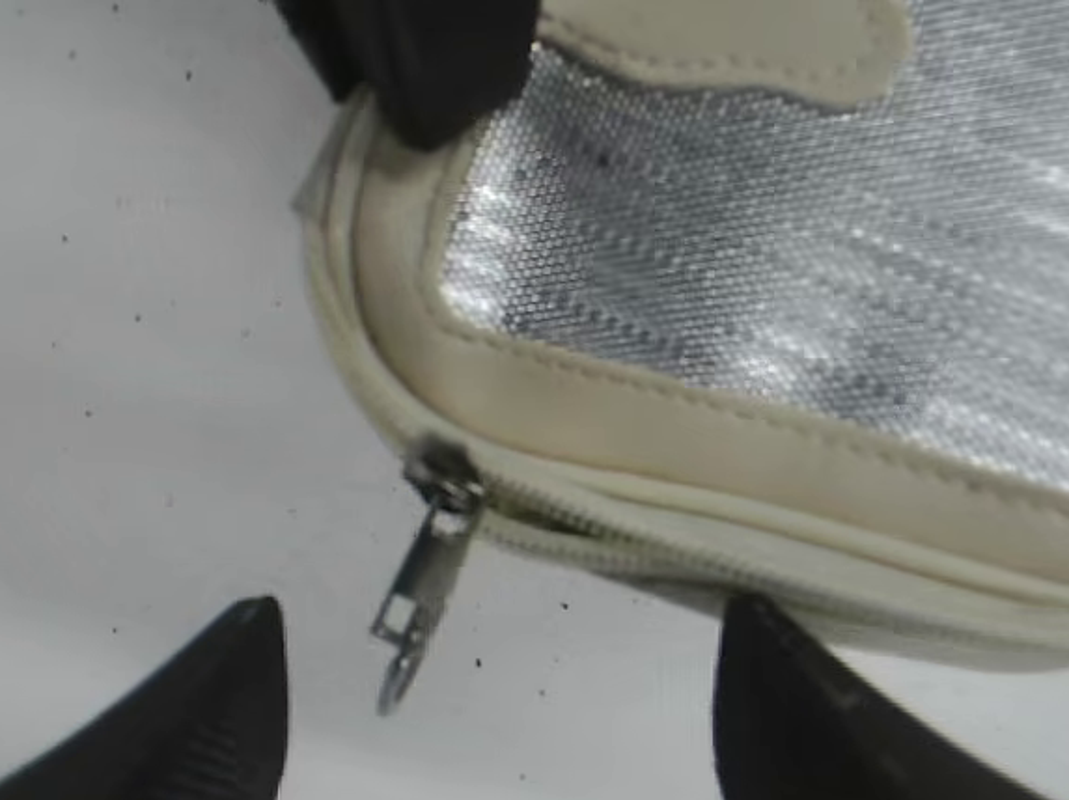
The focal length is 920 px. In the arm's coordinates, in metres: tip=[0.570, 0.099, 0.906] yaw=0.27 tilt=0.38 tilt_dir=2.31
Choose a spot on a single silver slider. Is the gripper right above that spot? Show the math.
Single silver slider: at (443, 467)
Where the gripper would land: (572, 519)
Error right in the image ≈ -0.006 m
Error up in the image ≈ 0.024 m
Image right, in the arm's axes = (cos(yaw), sin(yaw)) = (cos(0.27), sin(0.27)) = (0.964, 0.267)
Image up, in the arm's axes = (-sin(yaw), cos(yaw)) = (-0.267, 0.964)
Move = error right * image right + error up * image up = -0.006 * (0.964, 0.267) + 0.024 * (-0.267, 0.964) = (-0.012, 0.022) m
Goal = tip + move = (0.570, 0.099) + (-0.012, 0.022) = (0.558, 0.121) m
Length of the move = sqrt((-0.012)^2 + 0.022^2) = 0.025 m
Lined up (within 0.02 m)? 0.025 >= 0.02, so no
